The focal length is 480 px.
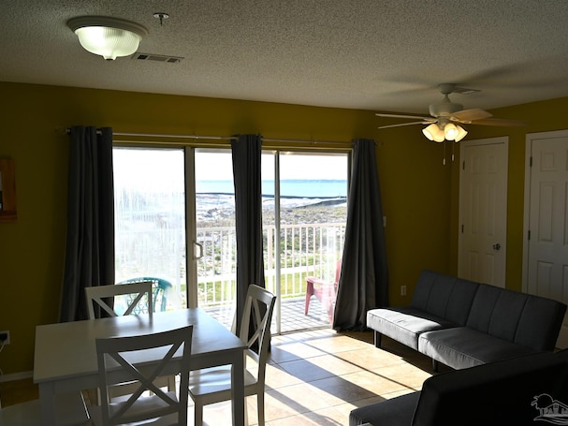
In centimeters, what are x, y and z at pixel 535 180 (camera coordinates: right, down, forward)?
(253, -33, 481)

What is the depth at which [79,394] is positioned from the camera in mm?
2634

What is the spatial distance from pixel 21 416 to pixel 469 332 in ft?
10.5

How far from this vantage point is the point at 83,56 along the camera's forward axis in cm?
305

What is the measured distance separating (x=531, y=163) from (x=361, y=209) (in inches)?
69.1

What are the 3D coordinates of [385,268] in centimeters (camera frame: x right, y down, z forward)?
(111, 61, 525)

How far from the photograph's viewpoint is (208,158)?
15.0 ft

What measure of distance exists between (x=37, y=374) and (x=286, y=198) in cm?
319

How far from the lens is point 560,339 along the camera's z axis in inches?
184

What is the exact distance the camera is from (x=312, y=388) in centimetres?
377

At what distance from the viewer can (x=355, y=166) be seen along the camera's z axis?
16.7 feet

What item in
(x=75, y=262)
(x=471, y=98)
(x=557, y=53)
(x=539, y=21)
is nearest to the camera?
(x=539, y=21)

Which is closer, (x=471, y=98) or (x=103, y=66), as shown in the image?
(x=103, y=66)

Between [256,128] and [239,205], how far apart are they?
2.60 ft

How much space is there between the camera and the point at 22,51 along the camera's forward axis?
2.93 m

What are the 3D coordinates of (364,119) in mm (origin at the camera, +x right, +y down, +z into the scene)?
(884, -1028, 5253)

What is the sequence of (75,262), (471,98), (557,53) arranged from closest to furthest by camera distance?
(557,53) < (75,262) < (471,98)

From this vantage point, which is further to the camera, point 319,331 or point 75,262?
point 319,331

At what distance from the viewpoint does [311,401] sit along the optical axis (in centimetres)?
354

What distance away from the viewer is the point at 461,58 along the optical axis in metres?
3.15

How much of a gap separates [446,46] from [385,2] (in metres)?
0.85

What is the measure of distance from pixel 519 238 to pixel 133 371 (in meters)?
4.24

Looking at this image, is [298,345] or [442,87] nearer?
[442,87]
